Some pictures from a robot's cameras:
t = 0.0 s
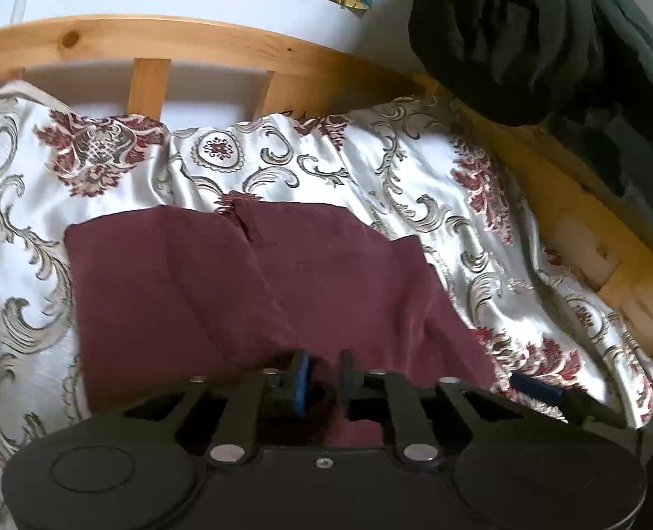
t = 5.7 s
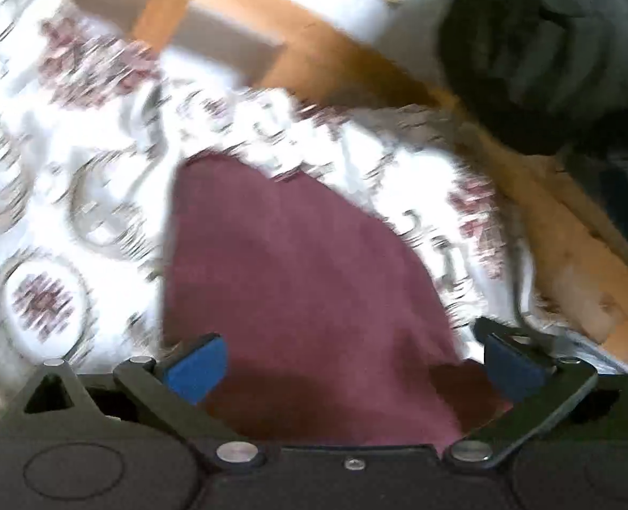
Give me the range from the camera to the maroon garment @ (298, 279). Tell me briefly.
The maroon garment @ (298, 279) is at a depth of 28.7 centimeters.
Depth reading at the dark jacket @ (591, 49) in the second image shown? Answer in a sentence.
The estimated depth of the dark jacket @ (591, 49) in the second image shown from the camera is 31.1 centimeters.
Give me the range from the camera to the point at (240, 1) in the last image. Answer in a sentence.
From where the picture was taken, the point at (240, 1) in the last image is about 39.4 centimeters away.
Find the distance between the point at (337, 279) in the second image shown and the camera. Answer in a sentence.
From where the picture was taken, the point at (337, 279) in the second image shown is about 31.4 centimeters away.
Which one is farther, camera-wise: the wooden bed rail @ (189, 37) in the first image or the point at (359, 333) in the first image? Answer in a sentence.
Between the wooden bed rail @ (189, 37) in the first image and the point at (359, 333) in the first image, the greater distance from the camera belongs to the wooden bed rail @ (189, 37) in the first image.
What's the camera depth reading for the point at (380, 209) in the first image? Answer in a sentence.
In camera coordinates, the point at (380, 209) in the first image has a depth of 36.9 centimeters.
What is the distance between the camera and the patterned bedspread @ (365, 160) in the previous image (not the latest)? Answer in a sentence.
The patterned bedspread @ (365, 160) in the previous image (not the latest) is at a depth of 41.2 centimeters.
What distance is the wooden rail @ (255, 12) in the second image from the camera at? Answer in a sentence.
The camera sees the wooden rail @ (255, 12) in the second image at a depth of 41.3 centimeters.
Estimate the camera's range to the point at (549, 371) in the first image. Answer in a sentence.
The distance from the camera to the point at (549, 371) in the first image is 29.4 centimeters.
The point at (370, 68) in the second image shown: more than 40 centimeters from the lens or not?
yes
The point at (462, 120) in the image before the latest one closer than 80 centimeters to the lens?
yes
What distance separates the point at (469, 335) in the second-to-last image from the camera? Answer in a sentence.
The camera sees the point at (469, 335) in the second-to-last image at a depth of 29.5 centimeters.
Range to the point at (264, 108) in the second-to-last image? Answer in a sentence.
The point at (264, 108) in the second-to-last image appears at a camera distance of 43.2 centimeters.
